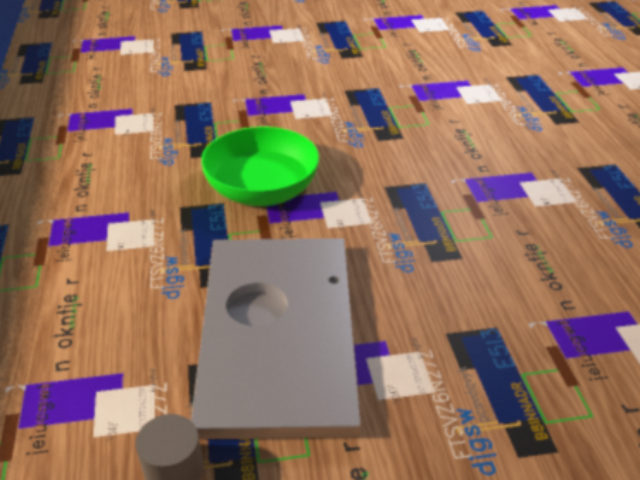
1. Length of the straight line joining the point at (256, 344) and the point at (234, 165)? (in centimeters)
24.4 cm
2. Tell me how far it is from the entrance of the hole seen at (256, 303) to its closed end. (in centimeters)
1.0 cm
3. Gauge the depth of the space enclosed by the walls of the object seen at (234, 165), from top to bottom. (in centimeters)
2.2 cm
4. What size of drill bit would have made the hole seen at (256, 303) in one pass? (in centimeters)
4.7 cm
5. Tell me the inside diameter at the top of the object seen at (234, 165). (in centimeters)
10.6 cm
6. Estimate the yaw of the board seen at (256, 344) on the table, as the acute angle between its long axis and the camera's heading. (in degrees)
2°
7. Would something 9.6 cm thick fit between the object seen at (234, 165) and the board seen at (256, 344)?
no
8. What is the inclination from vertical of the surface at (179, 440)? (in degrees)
90°
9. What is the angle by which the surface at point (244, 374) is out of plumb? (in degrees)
90°
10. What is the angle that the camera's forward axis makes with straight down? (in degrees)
51°
